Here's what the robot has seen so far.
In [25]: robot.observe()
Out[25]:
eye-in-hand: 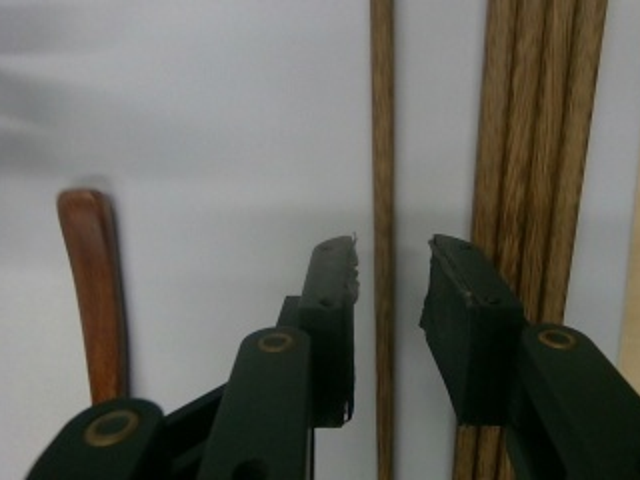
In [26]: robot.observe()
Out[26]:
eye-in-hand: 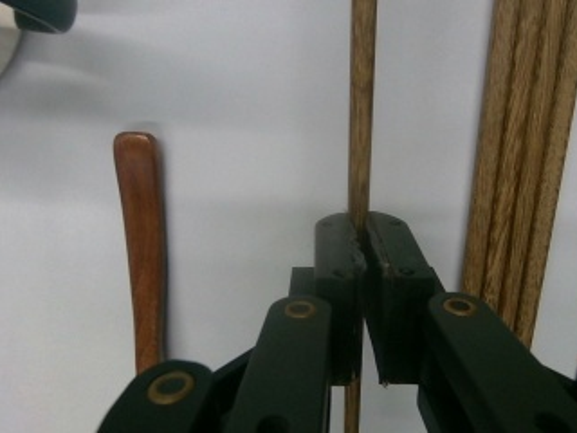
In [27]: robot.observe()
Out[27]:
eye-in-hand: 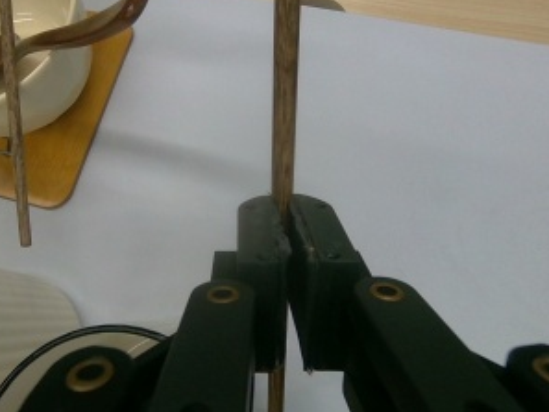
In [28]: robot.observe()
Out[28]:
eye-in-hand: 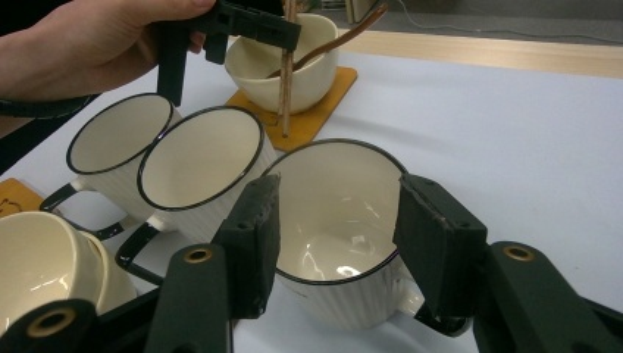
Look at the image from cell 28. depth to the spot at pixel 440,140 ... 29.2 centimetres
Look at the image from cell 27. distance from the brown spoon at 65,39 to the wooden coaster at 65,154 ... 9.0 centimetres
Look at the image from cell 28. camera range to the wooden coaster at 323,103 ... 35.3 centimetres
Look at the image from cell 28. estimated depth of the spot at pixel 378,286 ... 14.7 centimetres
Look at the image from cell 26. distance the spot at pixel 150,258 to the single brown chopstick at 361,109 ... 9.3 centimetres
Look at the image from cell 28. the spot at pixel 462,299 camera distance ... 7.3 centimetres
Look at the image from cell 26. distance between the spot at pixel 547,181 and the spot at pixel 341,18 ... 8.6 centimetres
